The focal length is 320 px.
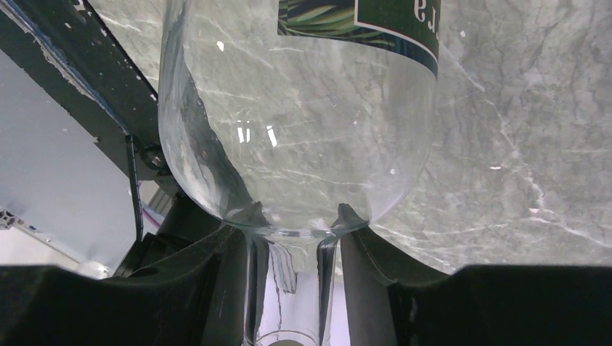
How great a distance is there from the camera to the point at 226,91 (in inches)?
3.15

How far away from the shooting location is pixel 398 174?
0.094 metres

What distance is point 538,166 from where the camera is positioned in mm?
256

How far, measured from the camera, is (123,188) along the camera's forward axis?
0.427 meters

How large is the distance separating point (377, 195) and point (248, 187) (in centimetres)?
3.8

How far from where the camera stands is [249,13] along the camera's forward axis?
0.240 ft

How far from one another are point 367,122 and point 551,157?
0.245 m

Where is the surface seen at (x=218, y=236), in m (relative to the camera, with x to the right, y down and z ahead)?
(-0.028, 0.020, 0.103)

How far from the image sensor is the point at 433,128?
250 millimetres

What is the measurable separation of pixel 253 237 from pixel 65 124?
1.132 feet

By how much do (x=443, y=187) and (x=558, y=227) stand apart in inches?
5.01

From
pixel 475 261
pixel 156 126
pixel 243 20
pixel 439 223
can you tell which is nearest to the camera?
pixel 243 20

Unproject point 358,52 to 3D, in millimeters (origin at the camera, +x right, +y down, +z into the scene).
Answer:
(12, -28, 73)

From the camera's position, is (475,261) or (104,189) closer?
(475,261)

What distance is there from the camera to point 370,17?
7.1 centimetres

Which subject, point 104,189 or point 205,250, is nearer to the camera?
point 205,250

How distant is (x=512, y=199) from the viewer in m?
0.292

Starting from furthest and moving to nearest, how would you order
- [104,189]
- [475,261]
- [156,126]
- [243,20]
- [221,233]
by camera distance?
[104,189], [475,261], [156,126], [221,233], [243,20]

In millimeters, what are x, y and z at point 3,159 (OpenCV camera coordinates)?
(-414, -18, 435)

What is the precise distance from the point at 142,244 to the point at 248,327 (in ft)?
0.791

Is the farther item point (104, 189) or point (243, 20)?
point (104, 189)

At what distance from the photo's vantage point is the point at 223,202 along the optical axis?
3.78 inches

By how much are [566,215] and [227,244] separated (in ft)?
1.104
